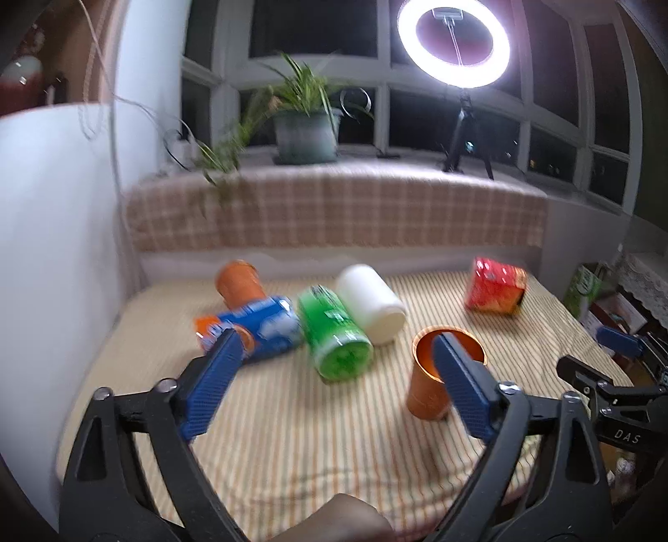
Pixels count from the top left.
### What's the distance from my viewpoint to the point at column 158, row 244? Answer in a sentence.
Its depth is about 423 millimeters.

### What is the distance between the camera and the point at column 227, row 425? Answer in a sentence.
Its depth is about 210 millimeters.

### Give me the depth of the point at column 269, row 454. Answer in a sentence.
Its depth is about 187 millimeters.

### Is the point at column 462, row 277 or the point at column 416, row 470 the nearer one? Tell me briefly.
the point at column 416, row 470

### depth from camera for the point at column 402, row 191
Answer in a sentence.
The point at column 402, row 191 sits about 421 millimeters away.

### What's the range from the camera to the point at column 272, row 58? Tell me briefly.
Maybe 841 millimeters.

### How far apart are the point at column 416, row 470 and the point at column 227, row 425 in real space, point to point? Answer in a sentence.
The distance is about 192 millimeters.

